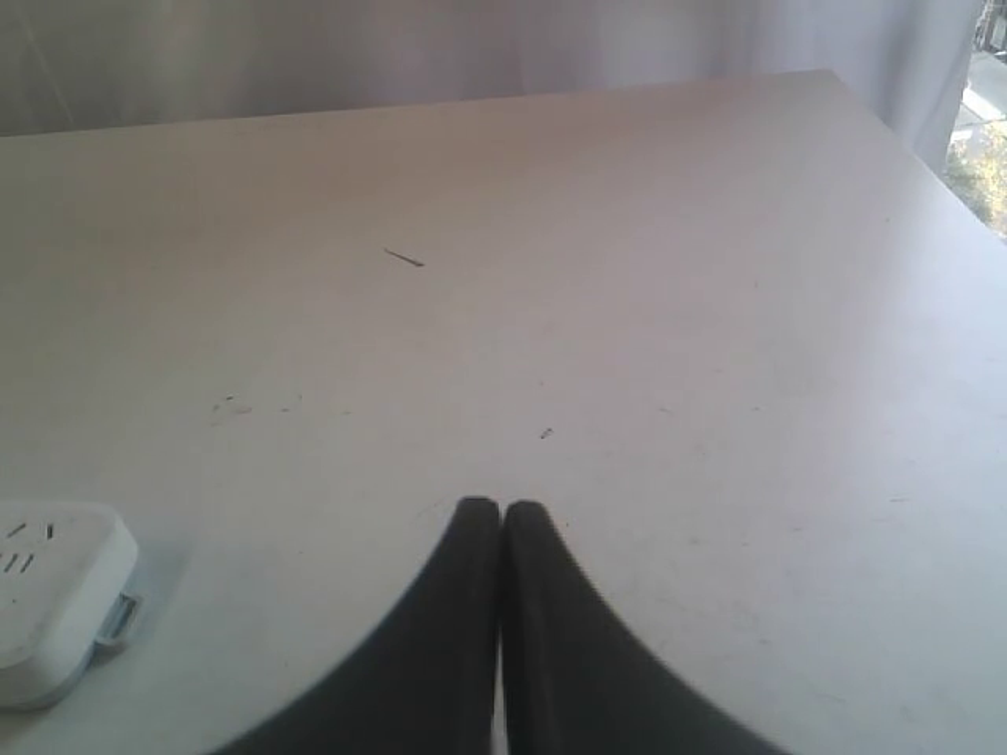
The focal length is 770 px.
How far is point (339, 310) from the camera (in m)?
0.425
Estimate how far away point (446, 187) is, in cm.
52.8
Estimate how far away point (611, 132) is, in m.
0.572
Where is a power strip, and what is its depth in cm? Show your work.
Pixel: (55, 606)
Edges: (69, 502), (69, 688)
Size in pixels = 688 - 502 = 186 px
True size ≈ 6.1 cm
Distance = focal length · true size / size in pixels = 770 · 6.1 / 186 = 25.3 cm
